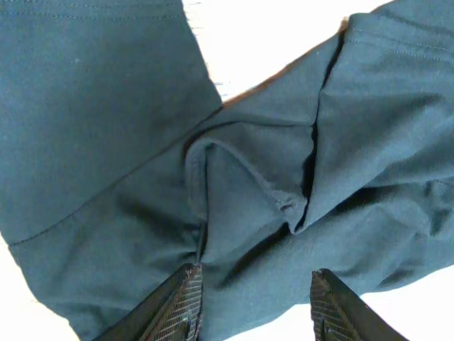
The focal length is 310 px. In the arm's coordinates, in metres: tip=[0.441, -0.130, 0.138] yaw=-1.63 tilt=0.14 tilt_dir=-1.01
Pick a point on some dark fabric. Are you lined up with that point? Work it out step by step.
Dark fabric: pixel (374, 173)
Going straight down, the gripper lands at: (235, 150)
Error right in the picture ≈ 0.105 m
Error up in the picture ≈ -0.021 m
Picture right, in the arm's axes = (cos(yaw), sin(yaw)) = (cos(-1.63), sin(-1.63)) = (-0.059, -0.998)
Picture up, in the arm's axes = (-sin(yaw), cos(yaw)) = (0.998, -0.059)
Move = error right × picture right + error up × picture up = 0.105 × (-0.059, -0.998) + (-0.021) × (0.998, -0.059) = (-0.027, -0.104) m
New position = tip + move = (0.441, -0.130) + (-0.027, -0.104) = (0.414, -0.234) m
Distance to move = √((-0.027)² + (-0.104)²) = 0.107 m
Lined up (within 0.02 m)? 0.107 ≥ 0.02, so no
